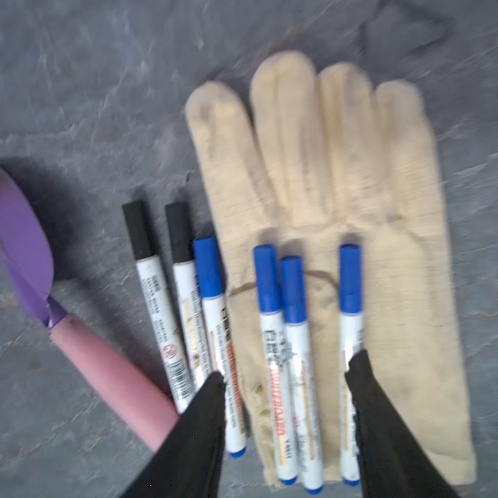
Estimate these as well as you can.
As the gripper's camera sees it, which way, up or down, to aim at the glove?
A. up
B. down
A.

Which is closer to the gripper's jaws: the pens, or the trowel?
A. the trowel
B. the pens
B.

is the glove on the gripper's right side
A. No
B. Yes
B.

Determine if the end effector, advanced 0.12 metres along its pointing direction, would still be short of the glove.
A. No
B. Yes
A.

